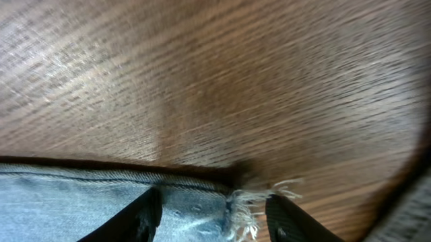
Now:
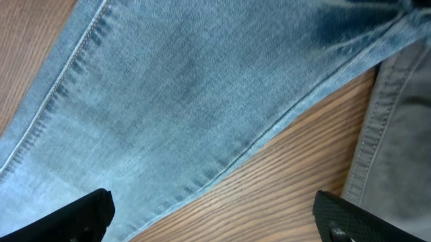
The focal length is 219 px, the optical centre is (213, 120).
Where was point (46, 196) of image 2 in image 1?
out of view
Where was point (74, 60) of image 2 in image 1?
out of view
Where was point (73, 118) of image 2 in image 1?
out of view
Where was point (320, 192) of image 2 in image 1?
on the gripper
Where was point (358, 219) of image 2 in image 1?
on the gripper
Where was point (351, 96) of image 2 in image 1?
[367, 191]
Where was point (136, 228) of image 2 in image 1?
out of view
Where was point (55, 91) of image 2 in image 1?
out of view
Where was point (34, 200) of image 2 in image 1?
out of view
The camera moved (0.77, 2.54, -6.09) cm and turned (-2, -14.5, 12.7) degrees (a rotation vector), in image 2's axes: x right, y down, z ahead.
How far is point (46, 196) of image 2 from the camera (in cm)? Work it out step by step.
Match in image 1: out of view, so can't triangulate
Depth by eye ≈ 25.4 cm
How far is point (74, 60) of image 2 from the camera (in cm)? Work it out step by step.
Match in image 1: out of view, so can't triangulate
Depth by eye ≈ 15.2 cm
